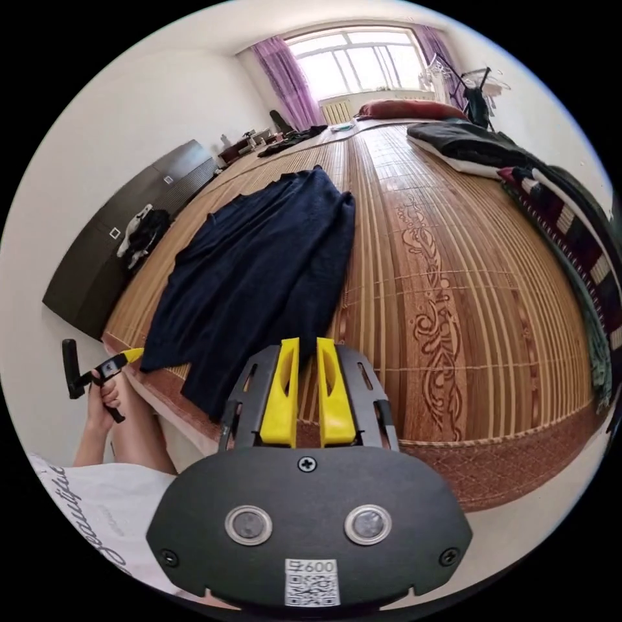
farther object (the surface at 226,197 | the surface at 466,297): the surface at 226,197
sensor-to-surface at 378,175 distance: 36 centimetres
spatial distance the surface at 378,175 to the surface at 194,286: 56 centimetres
the surface at 194,286 z distance from camera: 43 centimetres
the surface at 466,297 to the surface at 226,197 straight line: 106 centimetres
farther from viewpoint the surface at 363,170 vs the surface at 238,194: the surface at 238,194
